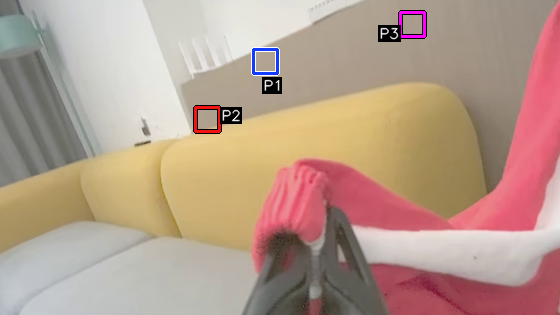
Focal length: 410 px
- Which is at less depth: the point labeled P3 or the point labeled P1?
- the point labeled P3
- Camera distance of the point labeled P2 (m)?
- 1.81 meters
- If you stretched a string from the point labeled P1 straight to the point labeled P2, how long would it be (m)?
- 0.53 meters
